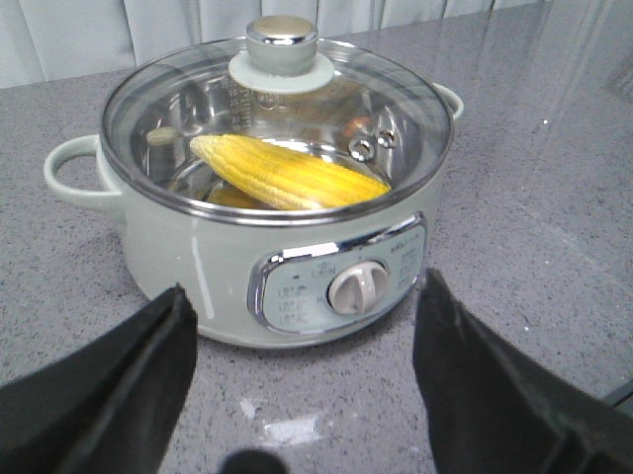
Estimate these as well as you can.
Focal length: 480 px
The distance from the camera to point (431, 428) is 4.0 inches.
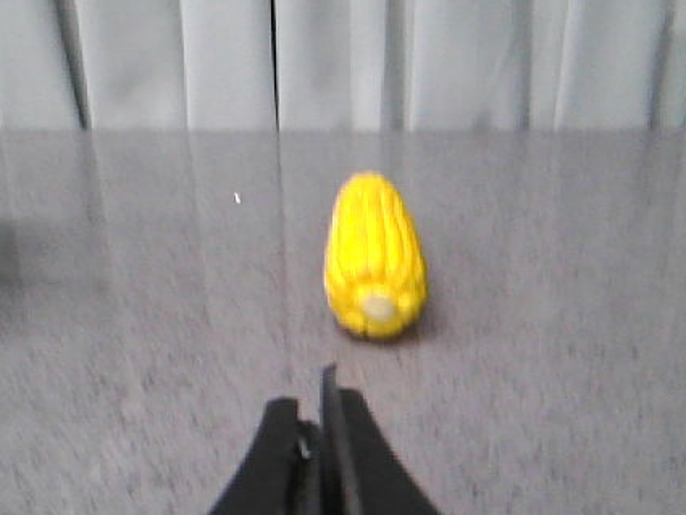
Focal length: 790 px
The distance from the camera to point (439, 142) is 29.3 inches.
